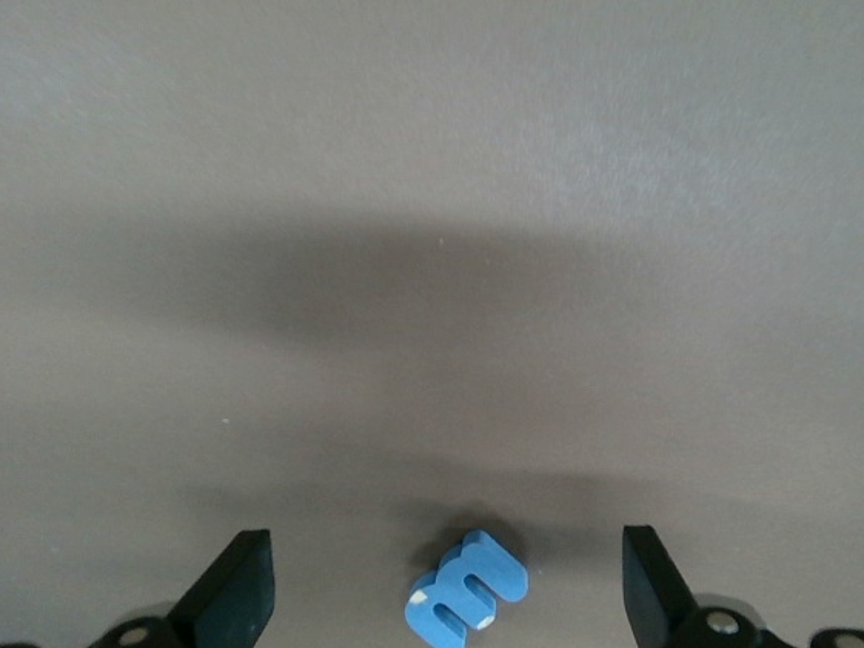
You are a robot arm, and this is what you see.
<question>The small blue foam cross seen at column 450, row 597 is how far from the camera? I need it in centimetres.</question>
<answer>About 17.8 cm from the camera.</answer>
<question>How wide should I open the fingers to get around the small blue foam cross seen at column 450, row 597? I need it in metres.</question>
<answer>Looks like 0.023 m.</answer>
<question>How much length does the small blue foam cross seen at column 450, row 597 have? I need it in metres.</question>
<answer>0.038 m end to end.</answer>
